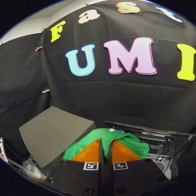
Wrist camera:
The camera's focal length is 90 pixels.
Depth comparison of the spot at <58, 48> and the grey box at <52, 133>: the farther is the spot at <58, 48>.
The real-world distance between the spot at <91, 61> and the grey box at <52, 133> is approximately 65 cm.
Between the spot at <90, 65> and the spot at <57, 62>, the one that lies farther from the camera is the spot at <57, 62>.
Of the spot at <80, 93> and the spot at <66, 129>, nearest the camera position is the spot at <66, 129>.
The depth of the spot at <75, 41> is 62 cm.
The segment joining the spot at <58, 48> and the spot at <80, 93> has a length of 64 cm.
